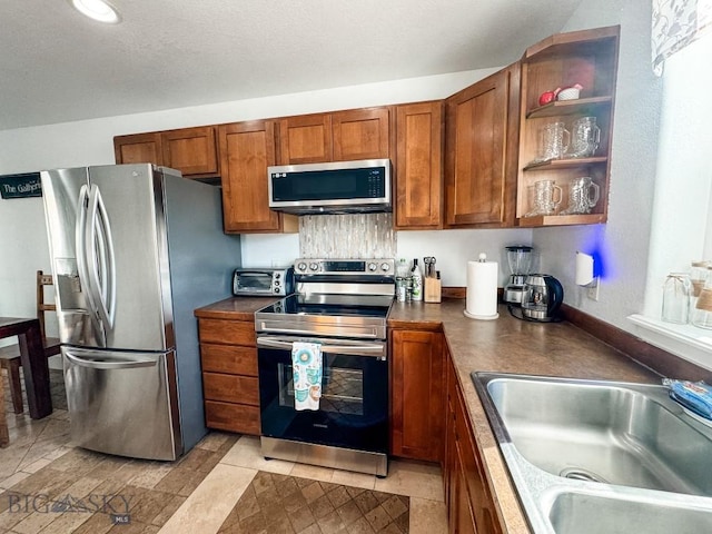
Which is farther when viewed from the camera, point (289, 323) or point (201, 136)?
point (201, 136)

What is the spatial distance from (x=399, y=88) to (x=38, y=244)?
12.3ft

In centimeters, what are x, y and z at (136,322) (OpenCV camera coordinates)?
(-127, 32, 171)

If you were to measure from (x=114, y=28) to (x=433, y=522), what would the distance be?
9.66 ft

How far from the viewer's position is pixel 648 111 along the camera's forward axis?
102cm

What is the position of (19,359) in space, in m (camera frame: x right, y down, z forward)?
(-2.59, 0.71, 2.27)

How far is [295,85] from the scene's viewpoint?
216 cm

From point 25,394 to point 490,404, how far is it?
3.91m

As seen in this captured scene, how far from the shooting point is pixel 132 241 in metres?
1.66

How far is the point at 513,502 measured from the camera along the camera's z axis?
1.69ft

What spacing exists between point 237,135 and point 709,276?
2412mm

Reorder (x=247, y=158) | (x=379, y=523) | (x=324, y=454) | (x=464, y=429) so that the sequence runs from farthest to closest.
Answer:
1. (x=247, y=158)
2. (x=324, y=454)
3. (x=379, y=523)
4. (x=464, y=429)

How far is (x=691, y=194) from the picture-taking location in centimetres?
93

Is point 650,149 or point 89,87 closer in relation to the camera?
point 650,149

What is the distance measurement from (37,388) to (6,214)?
6.45 ft

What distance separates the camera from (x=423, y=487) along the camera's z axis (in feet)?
5.34

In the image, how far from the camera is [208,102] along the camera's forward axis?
242cm

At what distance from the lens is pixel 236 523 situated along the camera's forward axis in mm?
1430

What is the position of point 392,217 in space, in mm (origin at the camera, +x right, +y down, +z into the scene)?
(263, -360, 2146)

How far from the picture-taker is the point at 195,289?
1935mm

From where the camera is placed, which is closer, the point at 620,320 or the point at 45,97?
the point at 620,320

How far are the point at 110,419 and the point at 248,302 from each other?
1055 millimetres

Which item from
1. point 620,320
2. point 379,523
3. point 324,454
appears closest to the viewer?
point 620,320
